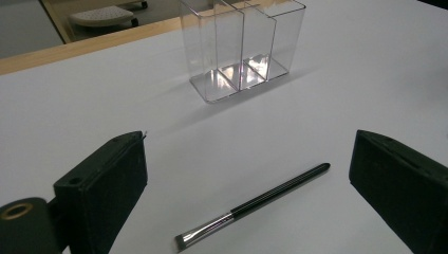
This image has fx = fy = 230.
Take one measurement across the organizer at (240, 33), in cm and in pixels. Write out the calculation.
True size ≈ 13.3 cm
Opposite edges: (185, 51), (294, 51)
Size in pixels = 294 - 185 = 109 px
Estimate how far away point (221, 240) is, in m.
0.168
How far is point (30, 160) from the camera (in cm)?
21.6
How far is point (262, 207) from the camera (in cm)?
18.5
